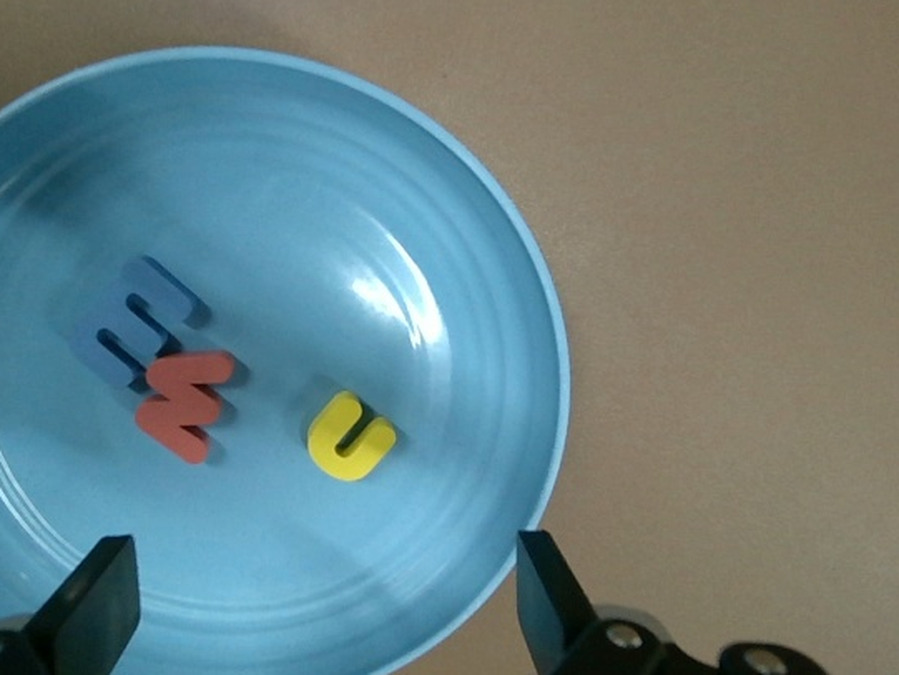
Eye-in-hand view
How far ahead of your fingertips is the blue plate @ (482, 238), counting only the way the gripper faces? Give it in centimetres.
3 centimetres

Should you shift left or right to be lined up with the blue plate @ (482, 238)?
right

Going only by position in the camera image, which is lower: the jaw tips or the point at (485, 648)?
the point at (485, 648)

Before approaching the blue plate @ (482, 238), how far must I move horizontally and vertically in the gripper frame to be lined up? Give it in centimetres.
right by 4 centimetres, up by 8 centimetres

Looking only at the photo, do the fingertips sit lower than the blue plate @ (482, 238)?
yes

